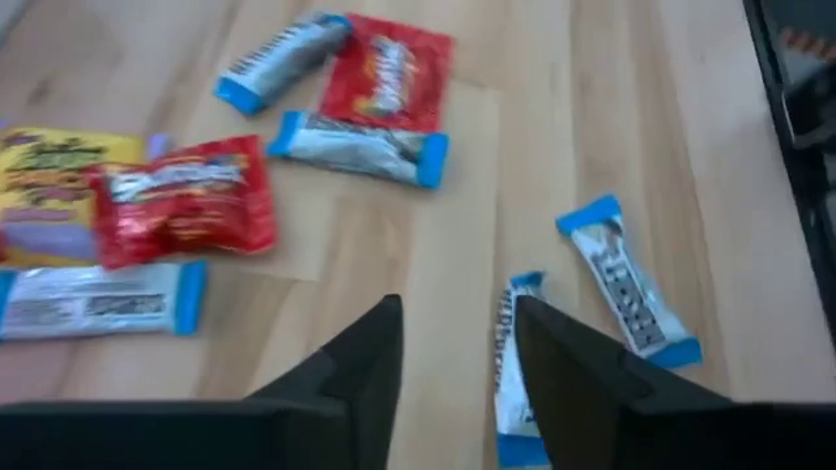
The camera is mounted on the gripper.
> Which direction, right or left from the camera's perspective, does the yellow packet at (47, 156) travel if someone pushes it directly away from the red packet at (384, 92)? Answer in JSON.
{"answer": "left"}
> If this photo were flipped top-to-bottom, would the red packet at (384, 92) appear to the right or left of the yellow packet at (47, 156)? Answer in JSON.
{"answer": "right"}
